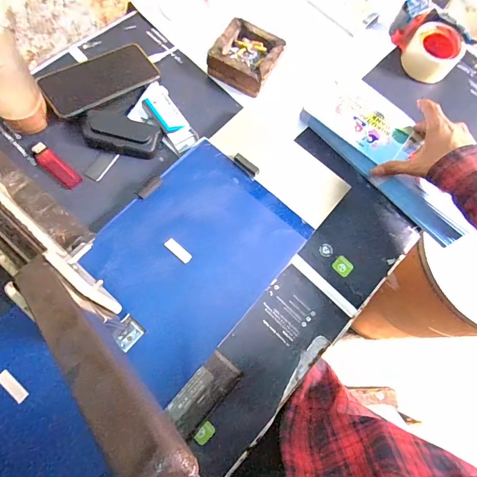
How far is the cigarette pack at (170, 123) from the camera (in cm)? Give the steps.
Opposite edges: (150, 92), (189, 148)
Actual size ≈ 10.3 cm
Apparent size = √((189 − 150)² + (148 − 92)²) = 68 px
Focal length ≈ 330 px
Distance from the camera = focal length × actual size ÷ apparent size = 330 × 10.3 ÷ 68 = 50.0 cm
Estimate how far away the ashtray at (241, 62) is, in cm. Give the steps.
Opposite edges: (259, 27), (227, 85)
Actual size ≈ 10.7 cm
Apparent size = √((259 − 227)² + (85 − 27)²) = 66 px
Distance from the camera = focal length × actual size ÷ apparent size = 330 × 10.7 ÷ 66 = 53.5 cm
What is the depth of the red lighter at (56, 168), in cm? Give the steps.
Opposite edges: (32, 146), (77, 186)
Actual size ≈ 8.3 cm
Apparent size = √((77 − 32)² + (186 − 146)²) = 60 px
Distance from the camera = focal length × actual size ÷ apparent size = 330 × 8.3 ÷ 60 = 45.7 cm
